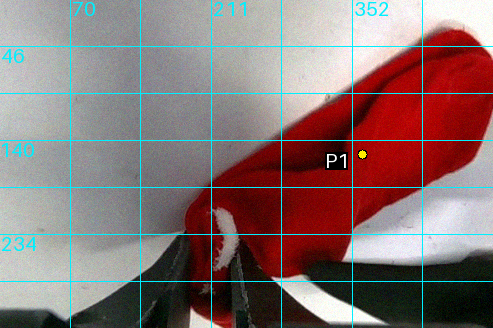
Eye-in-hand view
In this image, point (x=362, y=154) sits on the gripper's right.
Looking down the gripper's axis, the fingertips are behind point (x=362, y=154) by 3.0 centimeters.
